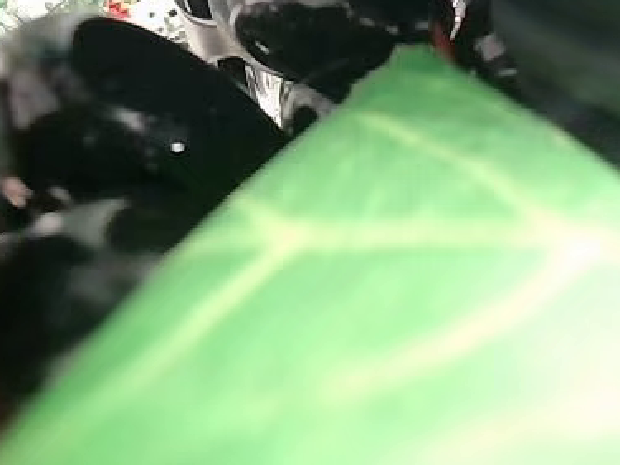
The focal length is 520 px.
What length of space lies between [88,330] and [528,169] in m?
0.083

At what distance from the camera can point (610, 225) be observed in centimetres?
8.2

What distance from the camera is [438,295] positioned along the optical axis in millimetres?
82

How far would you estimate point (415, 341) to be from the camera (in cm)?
7.8

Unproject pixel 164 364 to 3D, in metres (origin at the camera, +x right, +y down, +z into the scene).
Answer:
(-0.022, 0.021, 0.085)

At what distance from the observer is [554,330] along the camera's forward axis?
0.075m

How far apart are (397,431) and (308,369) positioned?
1.7 centimetres

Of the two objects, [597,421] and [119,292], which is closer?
[597,421]

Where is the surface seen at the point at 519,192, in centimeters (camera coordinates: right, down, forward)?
(3.7, -0.7, 8.9)

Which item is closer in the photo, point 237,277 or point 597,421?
point 597,421

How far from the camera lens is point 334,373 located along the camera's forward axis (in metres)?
0.078

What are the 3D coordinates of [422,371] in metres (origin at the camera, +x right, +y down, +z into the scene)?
(0.017, 0.021, 0.075)

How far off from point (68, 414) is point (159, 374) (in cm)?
1.5

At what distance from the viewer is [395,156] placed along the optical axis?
0.099m

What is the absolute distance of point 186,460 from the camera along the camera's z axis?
75 millimetres

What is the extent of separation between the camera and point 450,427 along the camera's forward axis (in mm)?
70

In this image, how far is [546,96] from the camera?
82mm

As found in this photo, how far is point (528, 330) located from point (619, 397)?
0.63 inches

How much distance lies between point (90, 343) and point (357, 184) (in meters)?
0.053

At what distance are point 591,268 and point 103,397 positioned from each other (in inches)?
3.15
